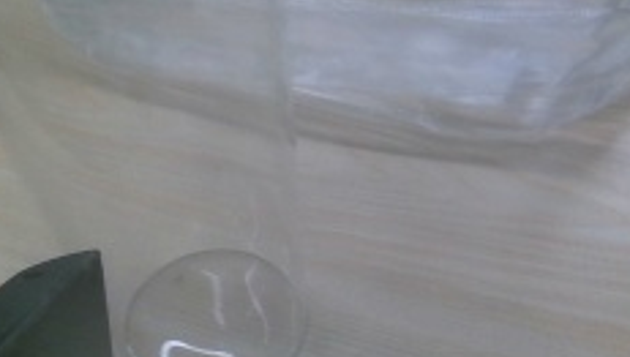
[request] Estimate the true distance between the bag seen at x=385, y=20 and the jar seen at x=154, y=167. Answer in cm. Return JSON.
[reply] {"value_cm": 14.6}
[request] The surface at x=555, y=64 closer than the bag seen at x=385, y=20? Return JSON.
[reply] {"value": true}
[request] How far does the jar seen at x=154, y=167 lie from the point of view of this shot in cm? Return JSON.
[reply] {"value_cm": 25.4}
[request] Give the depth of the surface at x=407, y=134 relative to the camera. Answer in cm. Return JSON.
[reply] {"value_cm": 26.4}
